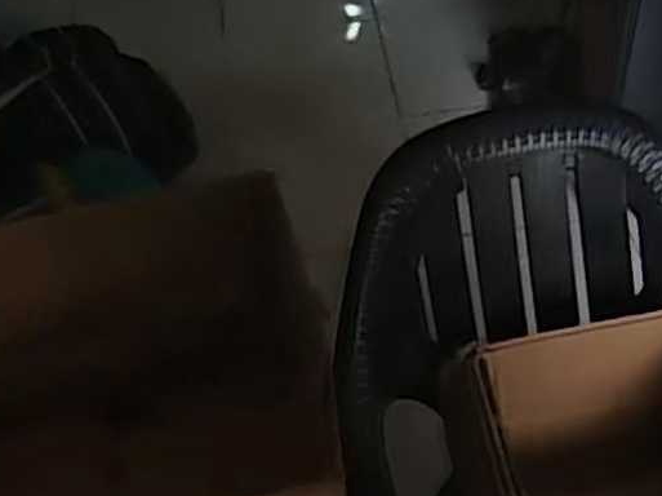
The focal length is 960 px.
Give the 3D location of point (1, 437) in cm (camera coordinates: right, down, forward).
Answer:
(-36.2, 20.9, 106.8)

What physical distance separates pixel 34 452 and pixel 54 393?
0.256ft

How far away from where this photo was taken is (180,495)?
114.4 cm

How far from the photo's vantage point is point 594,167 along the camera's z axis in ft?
3.786

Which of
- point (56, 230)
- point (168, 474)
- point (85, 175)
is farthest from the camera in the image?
point (85, 175)

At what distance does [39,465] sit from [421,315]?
18.59 inches

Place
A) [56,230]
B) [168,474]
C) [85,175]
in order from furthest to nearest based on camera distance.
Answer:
[85,175] → [168,474] → [56,230]

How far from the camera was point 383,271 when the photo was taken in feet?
3.762

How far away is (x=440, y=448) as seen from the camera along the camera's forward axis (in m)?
1.213

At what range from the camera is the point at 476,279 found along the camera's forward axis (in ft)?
3.796

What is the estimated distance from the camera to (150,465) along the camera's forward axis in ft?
3.689

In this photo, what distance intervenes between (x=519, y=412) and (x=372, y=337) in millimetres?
211

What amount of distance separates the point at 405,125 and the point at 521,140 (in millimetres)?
1355

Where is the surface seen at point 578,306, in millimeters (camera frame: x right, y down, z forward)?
(303, 72, 1165)

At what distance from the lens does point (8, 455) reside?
108.0cm

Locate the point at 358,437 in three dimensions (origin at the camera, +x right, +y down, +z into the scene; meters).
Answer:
(0.034, 0.232, 1.174)

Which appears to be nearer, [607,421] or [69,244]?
[69,244]

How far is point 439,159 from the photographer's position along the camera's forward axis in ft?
3.746

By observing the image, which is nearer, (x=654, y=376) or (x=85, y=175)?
(x=654, y=376)

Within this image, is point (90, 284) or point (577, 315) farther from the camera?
point (577, 315)

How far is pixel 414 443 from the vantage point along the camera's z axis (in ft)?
3.935

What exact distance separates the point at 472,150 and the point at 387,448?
15.10 inches

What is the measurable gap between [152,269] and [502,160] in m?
0.437
